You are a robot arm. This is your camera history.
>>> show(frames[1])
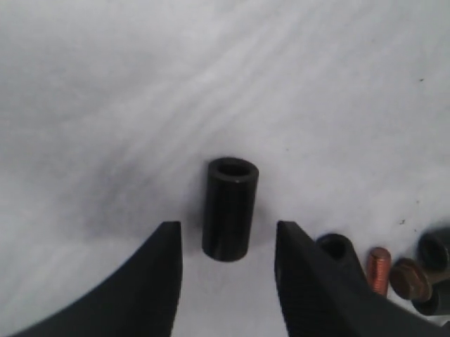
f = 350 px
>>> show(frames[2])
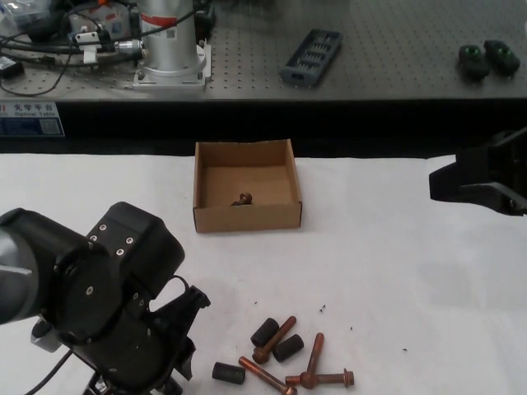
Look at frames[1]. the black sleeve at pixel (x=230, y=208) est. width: 17 millimetres
